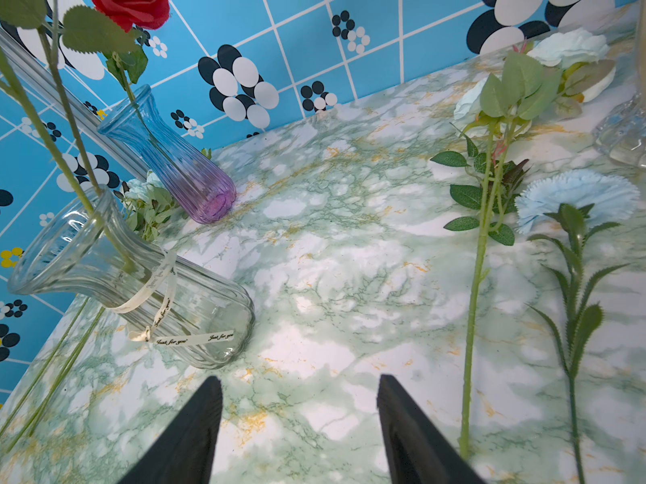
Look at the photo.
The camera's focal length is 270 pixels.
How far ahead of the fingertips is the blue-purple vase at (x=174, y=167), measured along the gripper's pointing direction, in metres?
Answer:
0.380 metres along the approach axis.
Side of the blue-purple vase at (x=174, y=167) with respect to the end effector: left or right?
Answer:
Left, I think.
